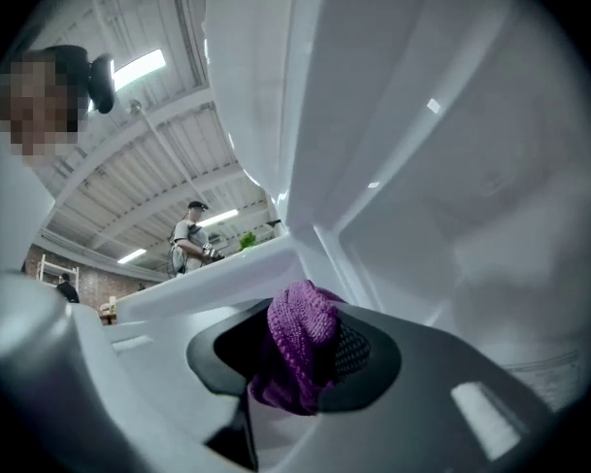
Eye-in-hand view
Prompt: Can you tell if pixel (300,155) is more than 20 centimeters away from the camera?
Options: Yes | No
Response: No

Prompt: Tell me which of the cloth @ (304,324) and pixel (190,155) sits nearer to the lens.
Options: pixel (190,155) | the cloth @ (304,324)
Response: the cloth @ (304,324)

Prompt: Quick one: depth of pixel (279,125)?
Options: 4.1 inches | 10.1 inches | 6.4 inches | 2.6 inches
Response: 2.6 inches

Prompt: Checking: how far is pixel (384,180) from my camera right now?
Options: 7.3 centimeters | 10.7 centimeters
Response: 7.3 centimeters

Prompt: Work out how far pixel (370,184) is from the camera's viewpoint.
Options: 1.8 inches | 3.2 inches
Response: 3.2 inches

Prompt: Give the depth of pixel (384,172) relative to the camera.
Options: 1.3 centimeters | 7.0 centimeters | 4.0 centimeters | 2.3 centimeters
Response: 7.0 centimeters

